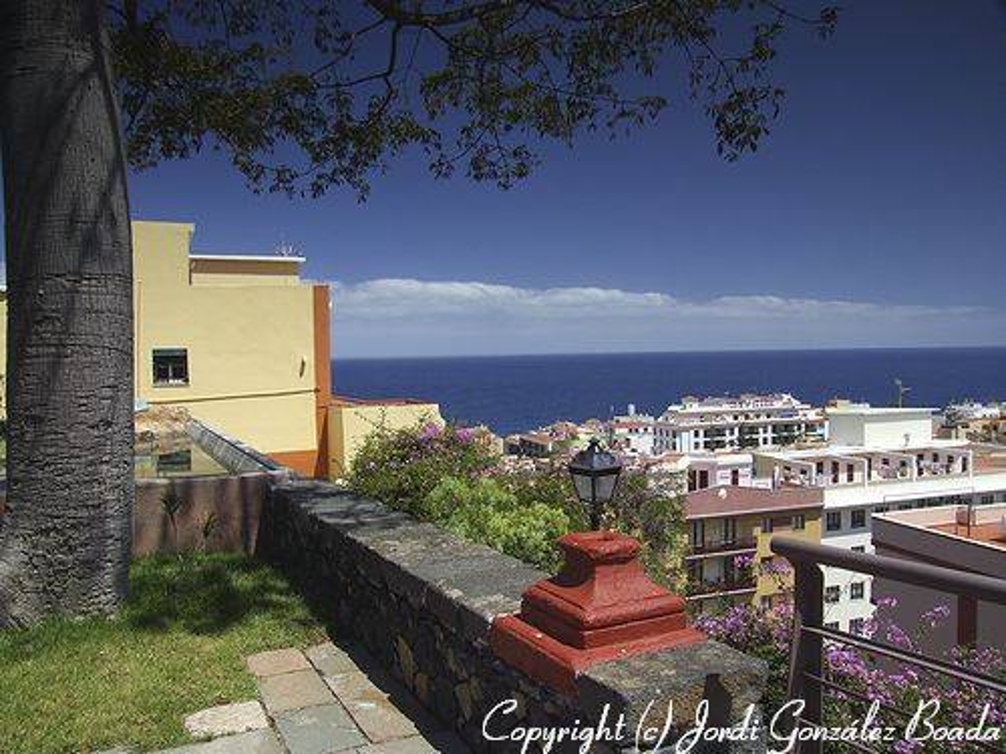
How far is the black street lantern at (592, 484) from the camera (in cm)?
317.2
